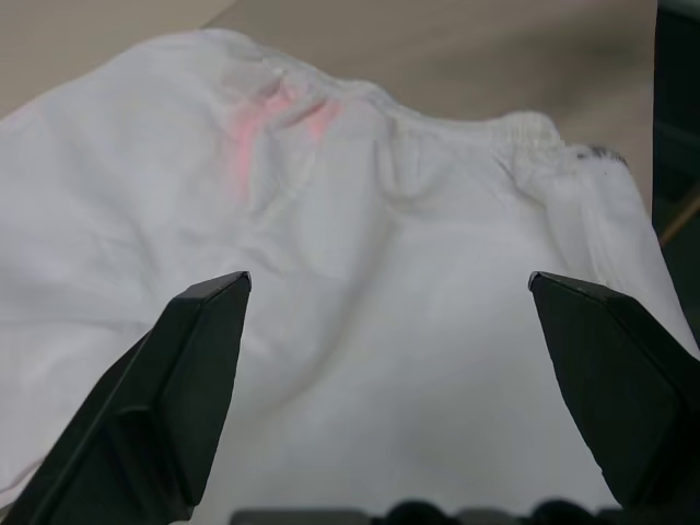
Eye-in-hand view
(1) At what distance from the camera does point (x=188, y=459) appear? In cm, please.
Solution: 6.8cm
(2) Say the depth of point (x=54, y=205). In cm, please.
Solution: 23.4cm
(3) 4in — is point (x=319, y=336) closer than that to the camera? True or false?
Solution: false
